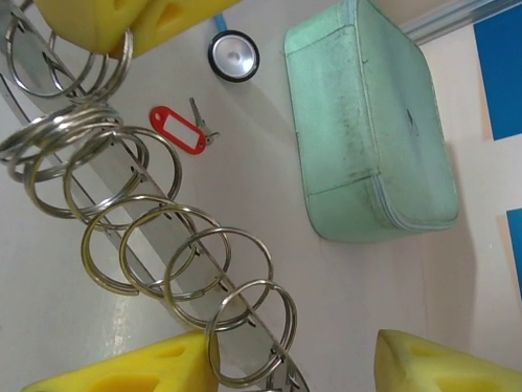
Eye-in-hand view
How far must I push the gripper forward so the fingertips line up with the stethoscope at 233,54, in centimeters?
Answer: 31.2 cm in the pointing direction.
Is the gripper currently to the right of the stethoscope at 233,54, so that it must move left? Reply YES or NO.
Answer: YES
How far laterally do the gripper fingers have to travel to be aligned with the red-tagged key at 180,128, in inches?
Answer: Roughly 3.5 in to the left for the red-tagged key at 180,128.
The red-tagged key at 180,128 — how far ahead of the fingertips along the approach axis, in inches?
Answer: 9.1 in in the pointing direction.
